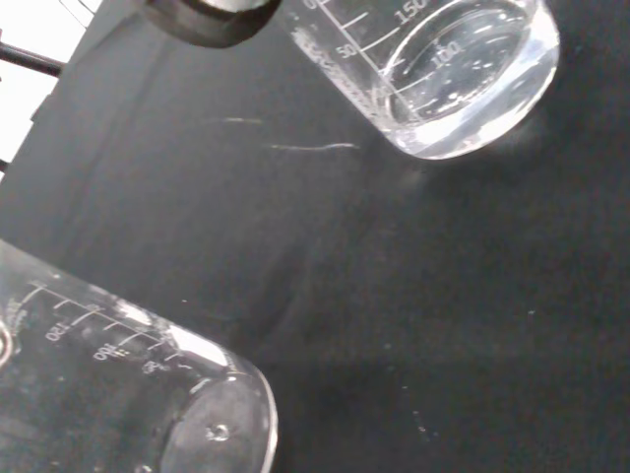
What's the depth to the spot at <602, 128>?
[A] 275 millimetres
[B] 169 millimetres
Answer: B
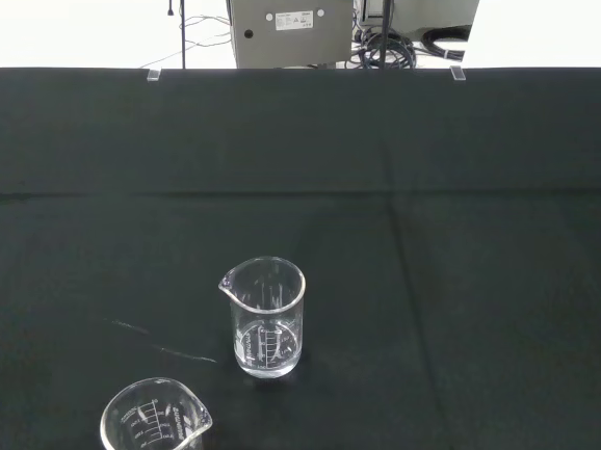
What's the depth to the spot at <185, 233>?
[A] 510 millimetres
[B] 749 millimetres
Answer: B
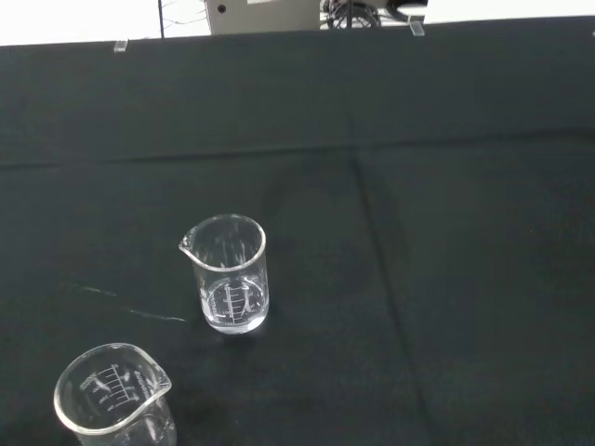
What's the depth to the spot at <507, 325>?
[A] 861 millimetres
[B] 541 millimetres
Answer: B
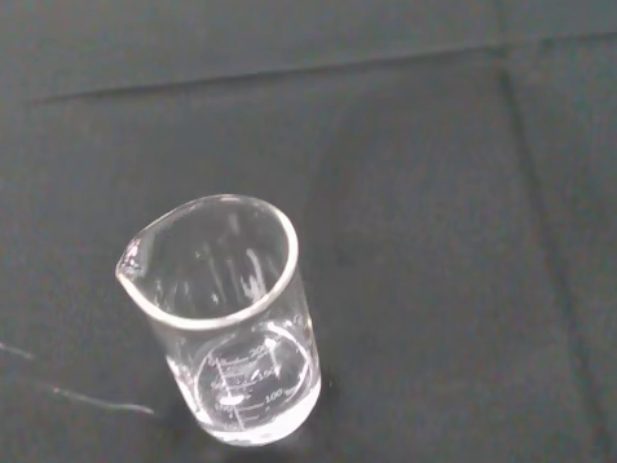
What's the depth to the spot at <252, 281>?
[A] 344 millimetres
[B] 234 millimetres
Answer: A
